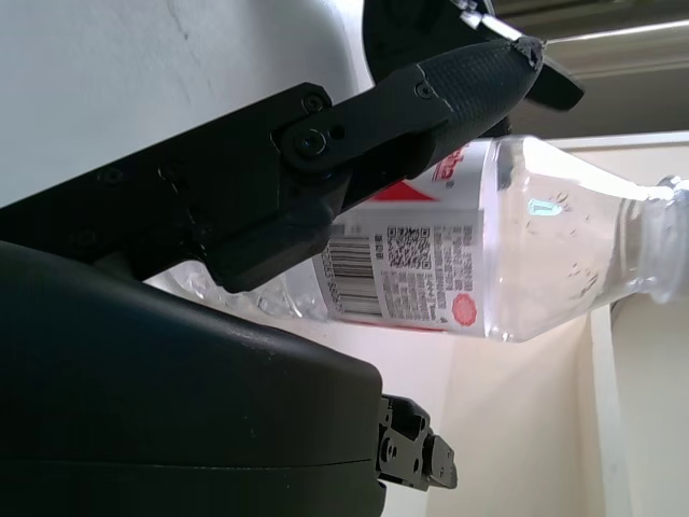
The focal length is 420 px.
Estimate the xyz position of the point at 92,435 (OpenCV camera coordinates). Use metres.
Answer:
(-0.030, 0.020, 0.048)

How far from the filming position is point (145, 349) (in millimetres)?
52

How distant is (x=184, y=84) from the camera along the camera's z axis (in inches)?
5.88

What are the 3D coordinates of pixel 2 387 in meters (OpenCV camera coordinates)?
(-0.036, 0.013, 0.043)

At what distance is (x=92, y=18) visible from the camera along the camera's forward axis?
0.384 ft

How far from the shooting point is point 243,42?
178 mm

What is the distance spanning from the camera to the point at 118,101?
0.414 feet

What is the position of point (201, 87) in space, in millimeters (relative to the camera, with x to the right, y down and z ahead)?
(-57, -64, 157)

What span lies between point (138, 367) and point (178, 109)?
4.78 inches

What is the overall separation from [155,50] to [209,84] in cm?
2.6

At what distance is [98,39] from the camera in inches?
4.69

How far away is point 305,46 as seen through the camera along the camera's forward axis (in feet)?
0.73

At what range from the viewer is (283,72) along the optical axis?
20.6 centimetres

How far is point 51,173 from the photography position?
0.11 metres
